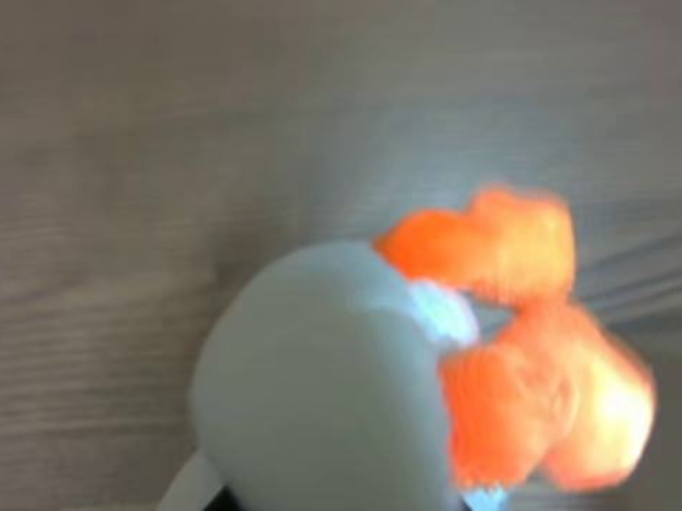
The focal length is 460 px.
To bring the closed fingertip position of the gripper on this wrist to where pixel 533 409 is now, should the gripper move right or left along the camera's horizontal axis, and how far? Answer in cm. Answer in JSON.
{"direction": "right", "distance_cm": 2.6}

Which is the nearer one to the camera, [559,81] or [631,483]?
[631,483]

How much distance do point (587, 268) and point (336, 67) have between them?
184 millimetres

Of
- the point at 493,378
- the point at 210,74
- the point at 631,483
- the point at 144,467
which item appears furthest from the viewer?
the point at 210,74

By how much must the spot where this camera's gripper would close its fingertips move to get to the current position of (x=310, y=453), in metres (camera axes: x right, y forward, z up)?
(-0.004, -0.039, 0.010)

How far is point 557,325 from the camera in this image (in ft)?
0.233

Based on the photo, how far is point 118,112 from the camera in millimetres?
265

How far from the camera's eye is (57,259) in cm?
25.7

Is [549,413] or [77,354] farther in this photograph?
[77,354]

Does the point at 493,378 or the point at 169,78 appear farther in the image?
the point at 169,78

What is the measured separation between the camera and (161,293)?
255 millimetres

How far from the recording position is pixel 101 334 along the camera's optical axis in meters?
0.253

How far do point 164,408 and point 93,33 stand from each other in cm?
21.9

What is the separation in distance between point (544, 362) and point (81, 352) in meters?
0.256

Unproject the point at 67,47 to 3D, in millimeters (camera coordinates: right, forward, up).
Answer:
(-159, 268, 121)

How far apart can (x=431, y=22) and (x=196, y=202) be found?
0.566 ft

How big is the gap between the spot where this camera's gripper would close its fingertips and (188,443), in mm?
187

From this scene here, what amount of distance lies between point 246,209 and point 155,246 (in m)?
0.054

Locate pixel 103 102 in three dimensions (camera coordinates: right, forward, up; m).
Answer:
(-0.137, 0.265, 0.088)

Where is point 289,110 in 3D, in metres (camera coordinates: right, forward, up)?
(-0.030, 0.265, 0.084)

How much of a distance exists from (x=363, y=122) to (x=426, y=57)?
0.180ft

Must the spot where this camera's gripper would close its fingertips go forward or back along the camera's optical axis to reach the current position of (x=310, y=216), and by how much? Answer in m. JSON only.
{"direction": "forward", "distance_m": 0.165}

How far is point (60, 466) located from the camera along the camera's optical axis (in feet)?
0.809

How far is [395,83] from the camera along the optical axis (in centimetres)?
26.7

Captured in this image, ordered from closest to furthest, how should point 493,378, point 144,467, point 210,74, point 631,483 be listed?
point 493,378 < point 631,483 < point 144,467 < point 210,74

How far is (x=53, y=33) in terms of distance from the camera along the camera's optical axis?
0.268 metres

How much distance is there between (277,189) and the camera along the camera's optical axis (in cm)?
26.1
